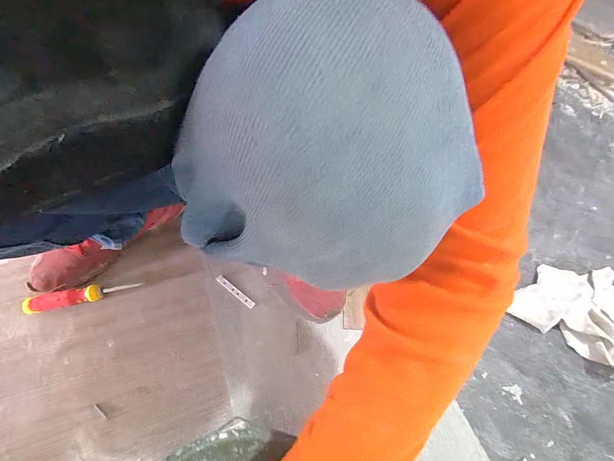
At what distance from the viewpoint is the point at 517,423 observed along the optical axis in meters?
0.39

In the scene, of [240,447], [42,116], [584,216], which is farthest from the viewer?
[584,216]

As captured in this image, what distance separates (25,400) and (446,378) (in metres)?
0.55

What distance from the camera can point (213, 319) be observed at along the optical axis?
18.29 inches

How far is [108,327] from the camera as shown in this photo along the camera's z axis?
44.4 cm

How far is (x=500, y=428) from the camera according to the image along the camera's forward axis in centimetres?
38.7

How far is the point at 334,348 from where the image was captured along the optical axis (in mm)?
444

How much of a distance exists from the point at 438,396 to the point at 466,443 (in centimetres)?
27.7

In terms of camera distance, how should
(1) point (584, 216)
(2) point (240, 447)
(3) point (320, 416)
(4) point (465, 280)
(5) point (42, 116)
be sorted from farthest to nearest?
1. (1) point (584, 216)
2. (2) point (240, 447)
3. (3) point (320, 416)
4. (4) point (465, 280)
5. (5) point (42, 116)

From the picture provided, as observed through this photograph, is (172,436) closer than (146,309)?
Yes

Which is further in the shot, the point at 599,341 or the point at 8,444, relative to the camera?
the point at 599,341

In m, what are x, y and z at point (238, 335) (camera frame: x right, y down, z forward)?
(-0.110, 0.168, 0.449)

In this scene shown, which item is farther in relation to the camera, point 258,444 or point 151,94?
point 258,444

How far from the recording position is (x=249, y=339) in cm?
44.7

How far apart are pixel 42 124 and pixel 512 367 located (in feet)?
1.90

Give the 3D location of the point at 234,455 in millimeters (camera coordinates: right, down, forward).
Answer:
(-75, 233, 290)

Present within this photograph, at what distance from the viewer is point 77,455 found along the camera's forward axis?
0.36m

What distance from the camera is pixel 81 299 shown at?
0.45 m

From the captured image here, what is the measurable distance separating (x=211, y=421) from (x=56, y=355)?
26.1cm

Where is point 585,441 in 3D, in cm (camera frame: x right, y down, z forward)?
(37.5, 28.3, 37.8)

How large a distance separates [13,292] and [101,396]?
0.25m

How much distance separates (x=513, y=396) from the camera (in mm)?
408

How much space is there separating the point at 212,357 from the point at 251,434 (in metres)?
0.16
